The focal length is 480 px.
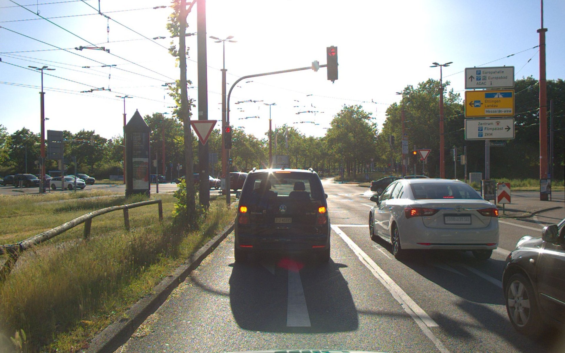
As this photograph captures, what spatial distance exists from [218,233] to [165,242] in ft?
8.64

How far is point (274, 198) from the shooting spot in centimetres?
976

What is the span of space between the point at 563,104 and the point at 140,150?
55.9 m

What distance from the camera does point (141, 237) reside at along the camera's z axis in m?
8.45

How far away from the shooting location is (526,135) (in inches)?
2536

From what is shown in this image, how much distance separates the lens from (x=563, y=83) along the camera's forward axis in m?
64.7

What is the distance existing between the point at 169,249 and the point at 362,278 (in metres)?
3.58

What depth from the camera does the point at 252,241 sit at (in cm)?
793

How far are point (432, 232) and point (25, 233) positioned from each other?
9.68 metres

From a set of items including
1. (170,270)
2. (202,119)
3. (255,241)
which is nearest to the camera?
(170,270)

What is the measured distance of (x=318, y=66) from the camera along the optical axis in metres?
17.1

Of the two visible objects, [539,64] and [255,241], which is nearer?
[255,241]

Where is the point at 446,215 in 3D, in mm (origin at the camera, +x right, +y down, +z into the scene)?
(2748, 688, 8214)

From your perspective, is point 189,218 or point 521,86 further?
point 521,86

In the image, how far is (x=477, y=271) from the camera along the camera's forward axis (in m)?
7.65

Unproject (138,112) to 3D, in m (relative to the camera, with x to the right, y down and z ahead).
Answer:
(-9.44, -3.71, 30.24)

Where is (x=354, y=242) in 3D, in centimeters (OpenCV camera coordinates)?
(156, 152, 1094)

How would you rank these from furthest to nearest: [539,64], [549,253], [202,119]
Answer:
1. [539,64]
2. [202,119]
3. [549,253]

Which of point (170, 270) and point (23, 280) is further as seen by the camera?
point (170, 270)

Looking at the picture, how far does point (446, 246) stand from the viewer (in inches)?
319

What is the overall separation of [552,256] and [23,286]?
16.9 ft

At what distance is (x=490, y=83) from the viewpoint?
22.3 metres

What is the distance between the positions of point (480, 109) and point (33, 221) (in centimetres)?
1907
